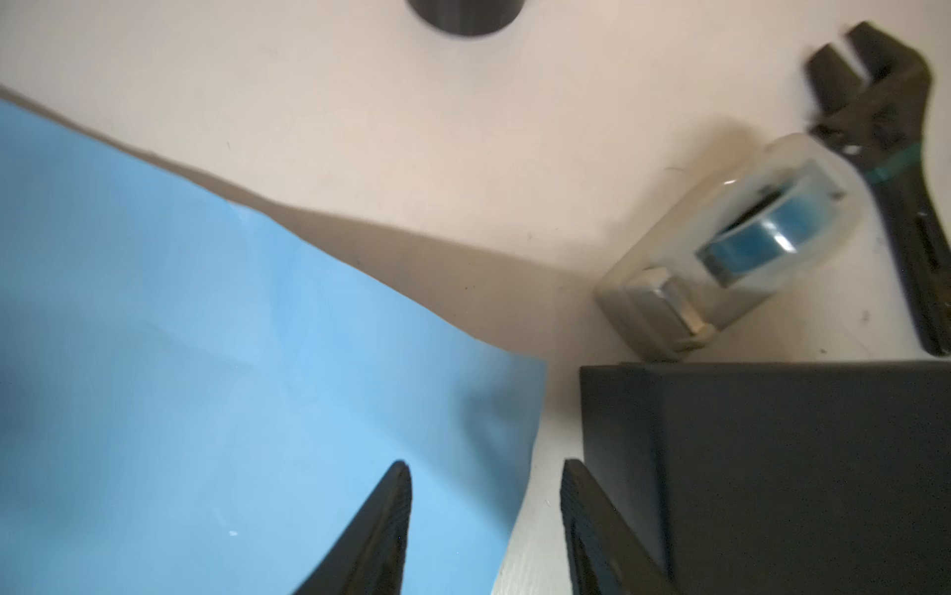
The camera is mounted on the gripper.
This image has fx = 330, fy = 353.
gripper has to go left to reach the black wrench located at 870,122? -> No.
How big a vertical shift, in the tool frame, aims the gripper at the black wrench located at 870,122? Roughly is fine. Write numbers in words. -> Up by eight centimetres.
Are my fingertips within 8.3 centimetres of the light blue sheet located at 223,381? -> No.
